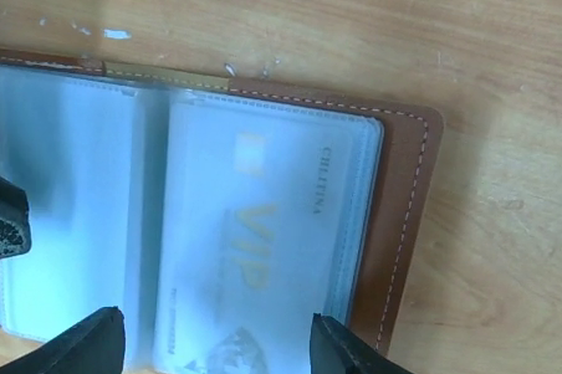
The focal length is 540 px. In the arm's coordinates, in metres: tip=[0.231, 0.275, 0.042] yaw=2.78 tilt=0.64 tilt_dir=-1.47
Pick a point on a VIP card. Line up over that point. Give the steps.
VIP card: pixel (256, 267)
Spot straight below the gripper: (230, 305)
Gap right in the image ≈ 0.008 m
Gap up in the image ≈ 0.013 m
Image right, in the arm's axes = (cos(yaw), sin(yaw)) = (cos(2.78), sin(2.78)) = (-0.935, 0.354)
Image up, in the arm's axes = (-sin(yaw), cos(yaw)) = (-0.354, -0.935)
Move = gap right · image right + gap up · image up = 0.008 · (-0.935, 0.354) + 0.013 · (-0.354, -0.935) = (-0.012, -0.009) m
Goal = tip + move = (0.231, 0.275) + (-0.012, -0.009) = (0.219, 0.266) m
Length of the move = √((-0.012)² + (-0.009)²) = 0.015 m
Already lined up (within 0.02 m)? 0.015 < 0.02, so yes
